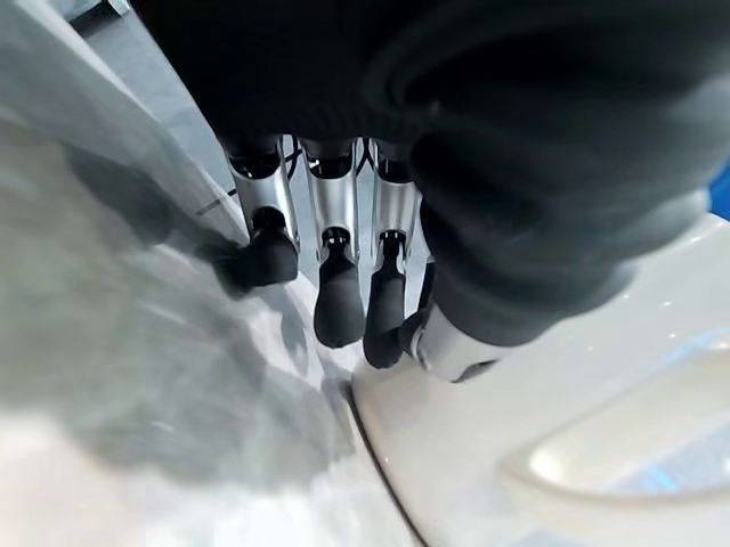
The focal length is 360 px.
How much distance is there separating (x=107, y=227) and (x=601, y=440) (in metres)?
0.196

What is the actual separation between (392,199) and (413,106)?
3.08 inches

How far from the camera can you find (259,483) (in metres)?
0.078

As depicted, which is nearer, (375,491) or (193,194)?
(193,194)

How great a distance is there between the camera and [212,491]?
0.064 meters

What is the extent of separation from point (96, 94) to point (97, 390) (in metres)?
0.085

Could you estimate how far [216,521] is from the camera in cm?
6.1

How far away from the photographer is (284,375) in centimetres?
12.1

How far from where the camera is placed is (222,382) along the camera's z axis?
0.274 ft

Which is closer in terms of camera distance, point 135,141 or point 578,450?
point 135,141

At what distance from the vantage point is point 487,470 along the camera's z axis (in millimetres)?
184

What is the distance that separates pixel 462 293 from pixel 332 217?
0.081 meters

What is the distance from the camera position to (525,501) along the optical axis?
0.174 metres

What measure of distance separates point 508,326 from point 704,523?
0.163 m

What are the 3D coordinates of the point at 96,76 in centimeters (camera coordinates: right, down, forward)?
(-7.6, -6.1, 9.8)

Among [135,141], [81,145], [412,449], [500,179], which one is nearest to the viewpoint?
[500,179]

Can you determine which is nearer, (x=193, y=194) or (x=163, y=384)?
(x=163, y=384)

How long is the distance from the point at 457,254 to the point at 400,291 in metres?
0.080

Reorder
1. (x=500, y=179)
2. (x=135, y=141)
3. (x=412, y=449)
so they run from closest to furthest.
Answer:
1. (x=500, y=179)
2. (x=135, y=141)
3. (x=412, y=449)

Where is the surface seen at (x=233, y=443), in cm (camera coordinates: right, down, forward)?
(-3.0, 3.1, 7.6)

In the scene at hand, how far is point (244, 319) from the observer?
0.369ft

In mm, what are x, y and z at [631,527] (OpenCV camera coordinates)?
(111, 98, 151)

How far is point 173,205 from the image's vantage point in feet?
0.344
